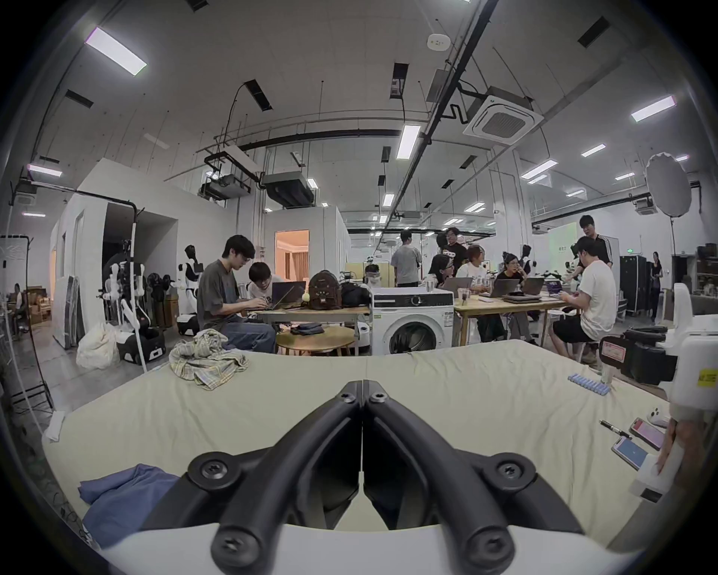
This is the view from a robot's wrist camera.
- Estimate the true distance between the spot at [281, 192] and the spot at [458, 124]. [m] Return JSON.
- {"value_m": 5.23}
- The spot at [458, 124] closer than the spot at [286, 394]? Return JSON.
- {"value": false}
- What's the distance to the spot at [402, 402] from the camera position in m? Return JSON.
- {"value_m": 0.61}
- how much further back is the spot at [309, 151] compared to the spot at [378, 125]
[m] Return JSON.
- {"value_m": 1.63}
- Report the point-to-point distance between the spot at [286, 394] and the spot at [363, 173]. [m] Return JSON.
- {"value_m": 8.00}
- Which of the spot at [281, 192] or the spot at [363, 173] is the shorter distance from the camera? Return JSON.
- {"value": "spot at [281, 192]"}
